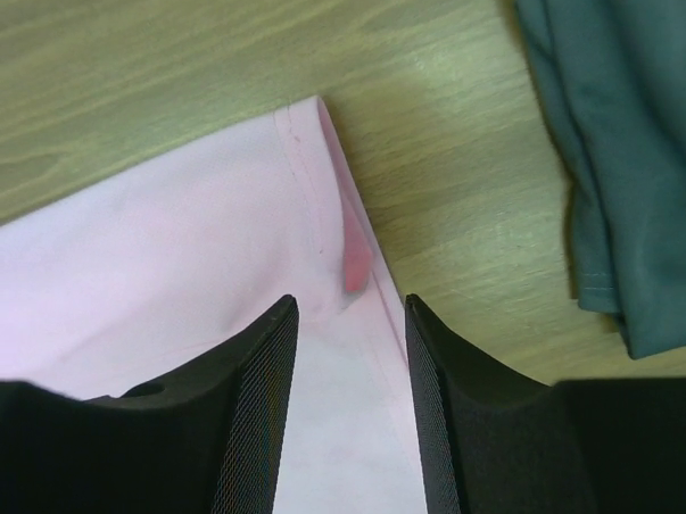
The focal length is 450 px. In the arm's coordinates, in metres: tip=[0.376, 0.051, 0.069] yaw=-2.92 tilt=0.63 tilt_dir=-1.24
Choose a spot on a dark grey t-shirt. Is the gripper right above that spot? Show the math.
Dark grey t-shirt: at (637, 142)
Where the gripper would land: (363, 262)
Offset right in the picture ≈ 0.102 m
Offset up in the picture ≈ 0.051 m
Picture right, in the arm's axes = (cos(yaw), sin(yaw)) = (cos(-2.92), sin(-2.92)) = (-0.976, -0.220)
Picture up, in the arm's axes = (-sin(yaw), cos(yaw)) = (0.220, -0.976)
Move = offset right · picture right + offset up · picture up = 0.102 · (-0.976, -0.220) + 0.051 · (0.220, -0.976) = (-0.088, -0.072) m
New position = tip + move = (0.376, 0.051) + (-0.088, -0.072) = (0.288, -0.021) m
Distance to move = √((-0.088)² + (-0.072)²) = 0.114 m
Lined up (within 0.02 m)? 0.114 ≥ 0.02, so no
